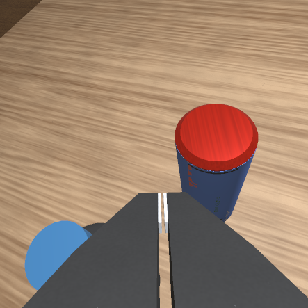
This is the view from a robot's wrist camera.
deeper object, the can located at (x=215, y=155) vs the spot at pixel (x=99, y=50): The spot at pixel (x=99, y=50).
proximity winner the spot at pixel (x=299, y=39) vs the spot at pixel (x=89, y=183): The spot at pixel (x=89, y=183).
range to the spot at pixel (x=279, y=125): 12.0 inches.
measured depth of the spot at pixel (x=121, y=141): 13.0 inches.
distance between the can located at (x=215, y=155) and the spot at pixel (x=279, y=125): 8.0 inches.
point-to-point distance the spot at pixel (x=5, y=97)–the spot at pixel (x=299, y=39): 19.3 inches.
distance camera to the spot at pixel (x=5, y=97): 16.3 inches.
